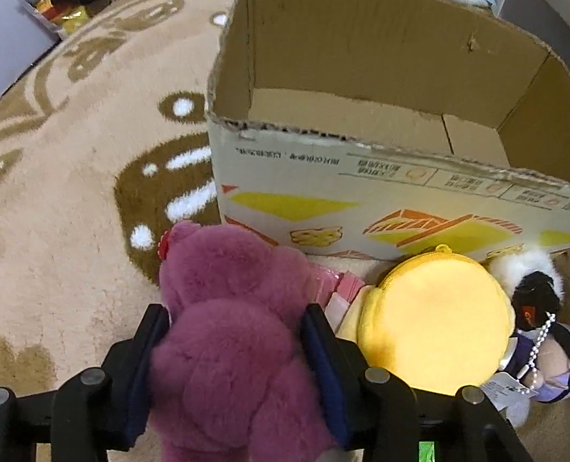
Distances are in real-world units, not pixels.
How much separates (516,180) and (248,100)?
0.182m

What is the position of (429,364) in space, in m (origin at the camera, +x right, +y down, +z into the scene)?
(0.071, 0.063, 0.140)

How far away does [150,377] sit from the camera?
0.081 m

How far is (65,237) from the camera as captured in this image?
0.189 m

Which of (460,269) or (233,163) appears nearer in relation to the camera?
(233,163)

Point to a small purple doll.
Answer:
(564, 360)

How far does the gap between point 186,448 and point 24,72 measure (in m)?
1.288

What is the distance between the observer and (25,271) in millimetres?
175

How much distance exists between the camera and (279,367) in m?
0.088

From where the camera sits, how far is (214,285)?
0.355 feet

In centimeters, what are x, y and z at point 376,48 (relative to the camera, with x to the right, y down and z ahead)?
(7.0, -12.8, 20.8)

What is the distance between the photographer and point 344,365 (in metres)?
0.083

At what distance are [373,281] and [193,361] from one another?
0.451ft

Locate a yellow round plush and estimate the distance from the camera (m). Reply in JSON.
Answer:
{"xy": [439, 322], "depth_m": 0.148}

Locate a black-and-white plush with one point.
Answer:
(526,279)

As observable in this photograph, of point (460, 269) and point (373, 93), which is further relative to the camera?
point (373, 93)

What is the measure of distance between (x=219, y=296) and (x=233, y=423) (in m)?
0.042

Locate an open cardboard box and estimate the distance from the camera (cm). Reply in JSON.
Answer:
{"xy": [401, 176], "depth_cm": 11.5}

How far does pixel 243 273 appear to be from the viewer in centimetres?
11.1

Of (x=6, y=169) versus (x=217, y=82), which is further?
(x=6, y=169)

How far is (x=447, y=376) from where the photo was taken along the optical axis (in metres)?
0.141

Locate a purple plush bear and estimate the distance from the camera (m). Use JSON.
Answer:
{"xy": [233, 344], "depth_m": 0.088}
